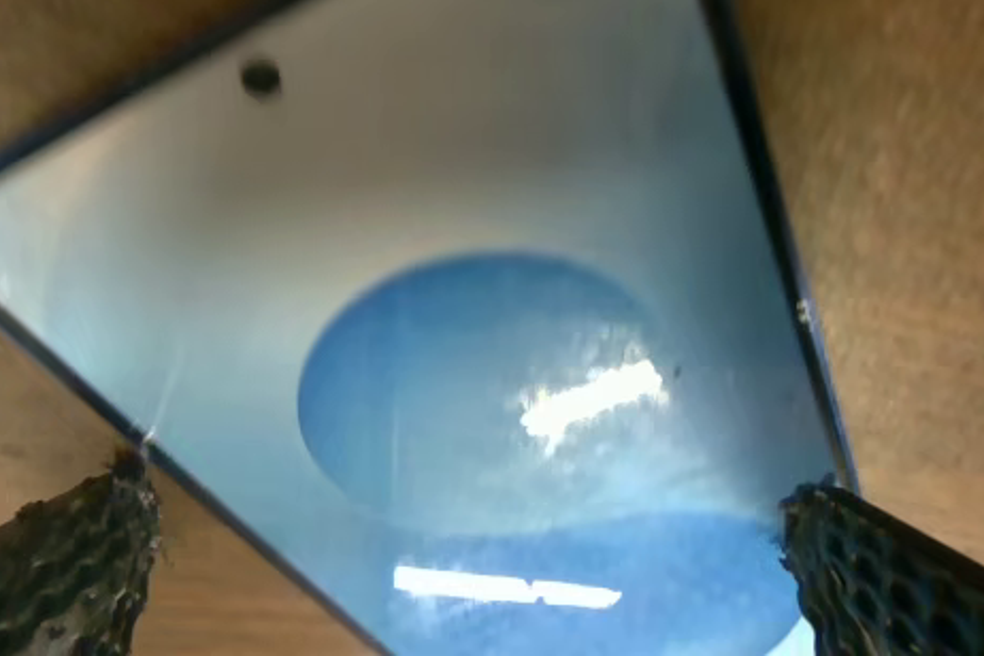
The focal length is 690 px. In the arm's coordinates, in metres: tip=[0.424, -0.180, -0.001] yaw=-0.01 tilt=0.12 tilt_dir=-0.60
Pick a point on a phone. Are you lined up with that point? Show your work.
Phone: at (390, 258)
Spot straight below the gripper: (474, 490)
Gap right in the picture ~ -0.009 m
Gap up in the picture ~ 0.039 m
Picture right, in the arm's axes = (cos(yaw), sin(yaw)) = (cos(-0.01), sin(-0.01)) = (1.000, -0.010)
Picture up, in the arm's axes = (-sin(yaw), cos(yaw)) = (0.010, 1.000)
Move = gap right * picture right + gap up * picture up = -0.009 * (1.000, -0.010) + 0.039 * (0.010, 1.000) = (-0.009, 0.039) m
Target = tip + move = (0.424, -0.180) + (-0.009, 0.039) = (0.415, -0.141) m
Length of the move = sqrt((-0.009)**2 + 0.039**2) = 0.040 m
Lined up (within 0.02 m)? 0.040 >= 0.02, so no
